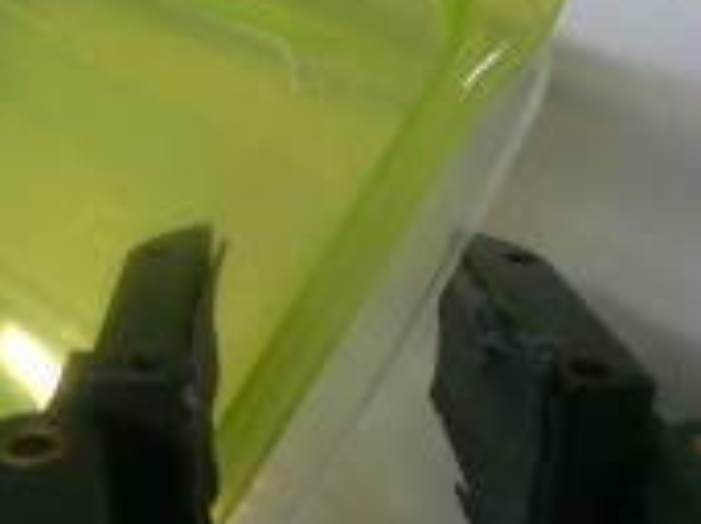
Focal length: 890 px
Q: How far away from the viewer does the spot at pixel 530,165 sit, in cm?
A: About 16.0 centimetres from the camera.
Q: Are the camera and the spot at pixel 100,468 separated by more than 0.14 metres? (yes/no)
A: No
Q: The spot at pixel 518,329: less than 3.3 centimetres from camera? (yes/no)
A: No
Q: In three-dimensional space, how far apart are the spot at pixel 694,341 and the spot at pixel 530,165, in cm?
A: approx 4.0 centimetres
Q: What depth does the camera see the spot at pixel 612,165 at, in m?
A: That's 0.157 metres.
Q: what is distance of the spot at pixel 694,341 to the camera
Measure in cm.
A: Roughly 14.2 centimetres.
